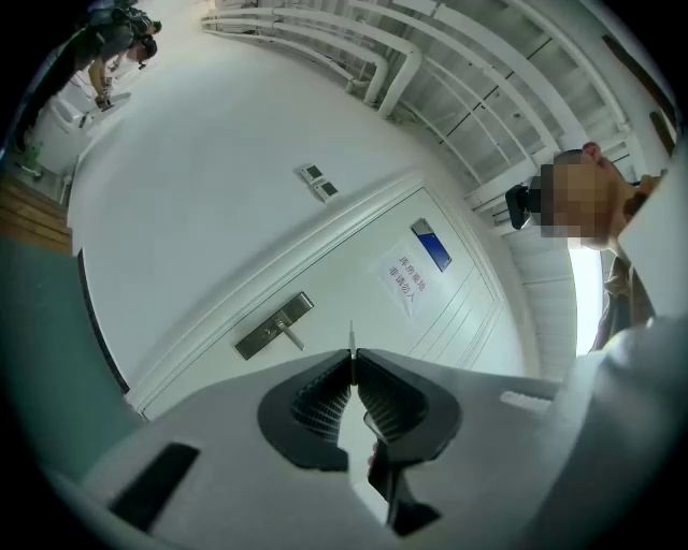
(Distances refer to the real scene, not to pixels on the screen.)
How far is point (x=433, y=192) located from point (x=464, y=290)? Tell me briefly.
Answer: I get 595 millimetres.
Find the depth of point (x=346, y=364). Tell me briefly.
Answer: Point (x=346, y=364) sits about 94 millimetres away.
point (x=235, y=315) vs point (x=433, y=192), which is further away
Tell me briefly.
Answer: I'd go with point (x=433, y=192).
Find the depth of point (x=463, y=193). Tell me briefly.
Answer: I'd estimate 908 millimetres.
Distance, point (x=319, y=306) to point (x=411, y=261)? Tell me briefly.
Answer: Best guess: 464 millimetres.
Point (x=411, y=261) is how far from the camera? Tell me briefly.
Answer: That's 734 millimetres.
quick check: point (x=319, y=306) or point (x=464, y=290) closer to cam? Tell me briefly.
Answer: Point (x=319, y=306), it seems.
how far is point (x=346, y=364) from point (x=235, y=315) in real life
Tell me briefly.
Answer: Straight line: 607 millimetres.
